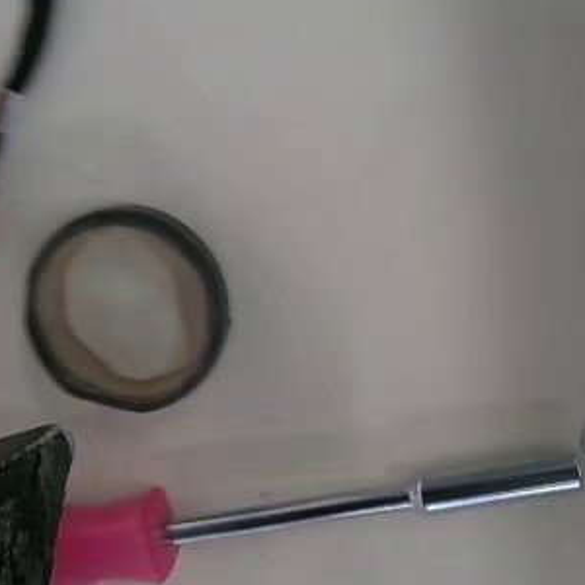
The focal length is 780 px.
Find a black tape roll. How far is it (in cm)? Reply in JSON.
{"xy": [71, 361], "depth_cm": 15.5}
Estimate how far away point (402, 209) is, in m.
0.14
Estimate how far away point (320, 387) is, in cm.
15.0
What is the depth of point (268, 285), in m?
0.15
